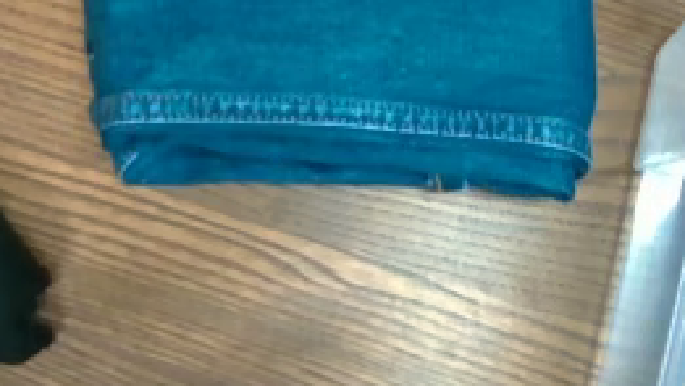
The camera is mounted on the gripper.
- What's the distance from my viewpoint to the surface at (x=536, y=353)? Reply in plain English.
- The distance between the lens and the surface at (x=536, y=353) is 389 mm.
- camera to the surface at (x=541, y=350) distance pls
Reply in plain English.
- The surface at (x=541, y=350) is at a depth of 389 mm.
- What's the distance to the surface at (x=292, y=224) from the camera position? Reply in plain English.
- From the look of it, the surface at (x=292, y=224) is 392 mm from the camera.
- I wonder if the surface at (x=447, y=129) is further away from the camera than the surface at (x=557, y=305). Write 1 for yes and 0 for no.
- 0
- Please verify whether the lens is less than 200 mm from the surface at (x=589, y=195). Write 1 for yes and 0 for no.
- 0
- What depth would a depth sensor at the camera report for the surface at (x=27, y=261)? Reply in plain English.
- The distance between the camera and the surface at (x=27, y=261) comes out to 364 mm.
